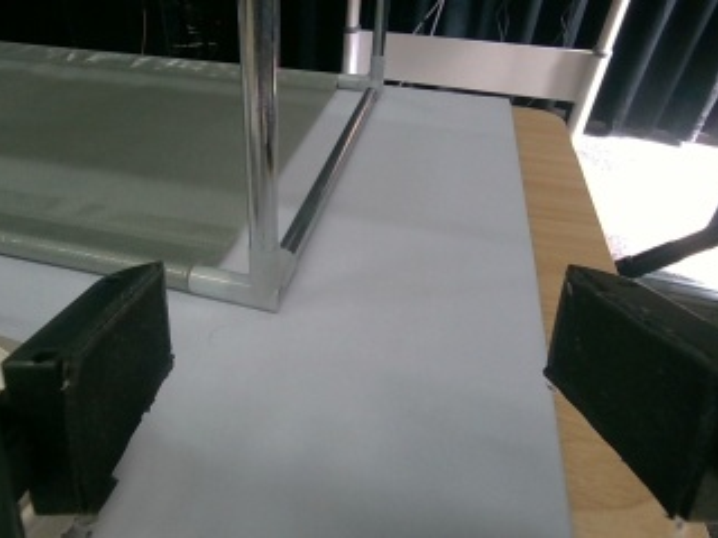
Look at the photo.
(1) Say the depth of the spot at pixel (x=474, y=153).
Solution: That's 31.2 cm.
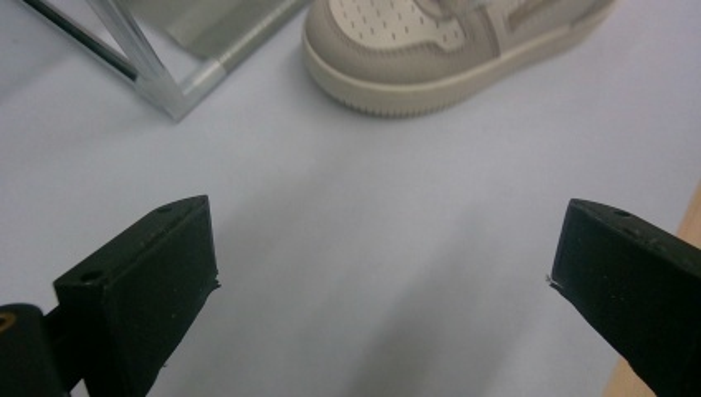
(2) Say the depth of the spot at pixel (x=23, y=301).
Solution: That's 13.4 cm.
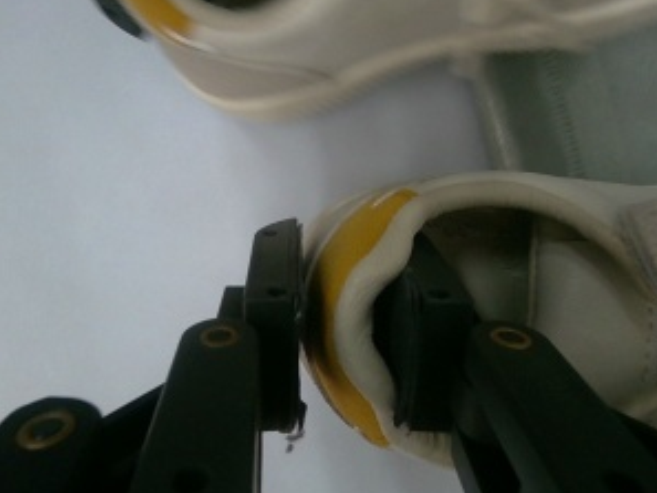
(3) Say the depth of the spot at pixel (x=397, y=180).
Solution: That's 17.0 cm.
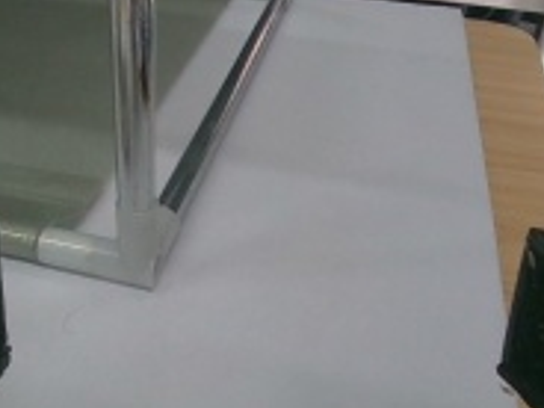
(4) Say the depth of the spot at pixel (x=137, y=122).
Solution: That's 15.4 cm.
